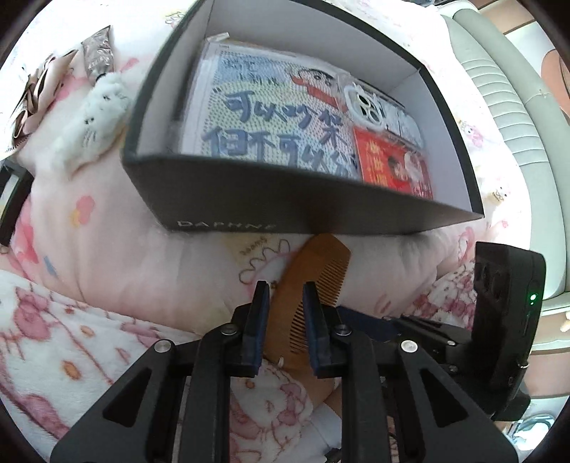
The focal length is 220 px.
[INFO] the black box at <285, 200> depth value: 9.8 cm
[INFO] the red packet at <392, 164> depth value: 17.8 cm
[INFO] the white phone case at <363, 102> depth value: 17.4 cm
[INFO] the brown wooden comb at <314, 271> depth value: 15.2 cm
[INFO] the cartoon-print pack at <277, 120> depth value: 13.8 cm
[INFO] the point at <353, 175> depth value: 15.7 cm
